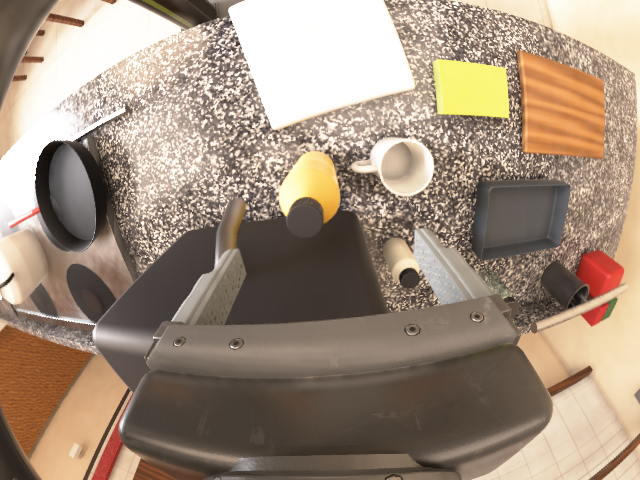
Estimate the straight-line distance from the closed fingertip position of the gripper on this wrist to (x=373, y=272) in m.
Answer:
0.139

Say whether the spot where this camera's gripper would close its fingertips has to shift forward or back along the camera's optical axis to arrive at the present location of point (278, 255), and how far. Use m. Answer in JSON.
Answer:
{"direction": "forward", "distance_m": 0.173}

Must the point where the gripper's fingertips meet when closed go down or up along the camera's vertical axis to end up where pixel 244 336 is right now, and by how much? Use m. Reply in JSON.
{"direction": "down", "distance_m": 0.021}

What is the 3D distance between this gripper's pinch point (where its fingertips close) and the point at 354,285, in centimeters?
10.4

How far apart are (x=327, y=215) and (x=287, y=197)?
0.045 m

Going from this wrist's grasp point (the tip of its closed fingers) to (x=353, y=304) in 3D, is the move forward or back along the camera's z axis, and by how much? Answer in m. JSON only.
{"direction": "forward", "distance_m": 0.066}

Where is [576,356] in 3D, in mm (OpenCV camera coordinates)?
(1843, 837, 1099)

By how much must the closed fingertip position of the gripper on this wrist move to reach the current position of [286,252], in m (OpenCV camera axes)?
(-0.049, 0.008, 0.178)

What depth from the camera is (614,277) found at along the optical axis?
0.395 metres

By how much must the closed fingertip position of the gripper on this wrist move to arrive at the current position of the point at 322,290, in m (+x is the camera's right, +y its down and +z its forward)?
(-0.002, 0.042, 0.092)

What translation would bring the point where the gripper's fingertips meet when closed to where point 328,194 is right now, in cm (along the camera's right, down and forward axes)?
(0.4, -5.4, 9.7)

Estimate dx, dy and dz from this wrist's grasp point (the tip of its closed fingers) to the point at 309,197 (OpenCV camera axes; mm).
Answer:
(-14, -46, 69)

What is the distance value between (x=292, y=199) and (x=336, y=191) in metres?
0.051

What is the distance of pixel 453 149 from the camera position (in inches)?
16.95

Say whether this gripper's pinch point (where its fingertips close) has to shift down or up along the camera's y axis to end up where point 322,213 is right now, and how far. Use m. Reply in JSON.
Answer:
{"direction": "up", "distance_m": 0.031}

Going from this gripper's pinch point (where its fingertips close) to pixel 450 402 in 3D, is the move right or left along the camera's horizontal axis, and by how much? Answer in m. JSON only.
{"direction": "right", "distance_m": 0.023}

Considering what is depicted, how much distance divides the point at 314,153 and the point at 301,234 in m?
0.221

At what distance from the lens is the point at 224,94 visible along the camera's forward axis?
1.301ft

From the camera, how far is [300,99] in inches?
15.26

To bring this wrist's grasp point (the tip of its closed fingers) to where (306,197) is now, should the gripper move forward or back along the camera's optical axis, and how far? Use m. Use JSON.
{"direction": "forward", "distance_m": 0.069}
